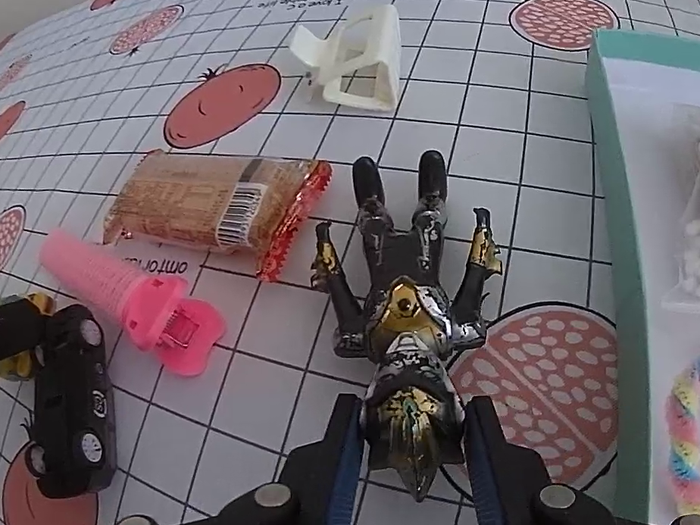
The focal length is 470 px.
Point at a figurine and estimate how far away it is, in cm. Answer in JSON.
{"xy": [410, 327], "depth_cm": 12.6}
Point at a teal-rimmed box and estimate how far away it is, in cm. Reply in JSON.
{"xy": [667, 50], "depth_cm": 17.1}
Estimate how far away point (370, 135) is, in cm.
20.0
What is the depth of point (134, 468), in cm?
14.3
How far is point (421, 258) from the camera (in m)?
0.14
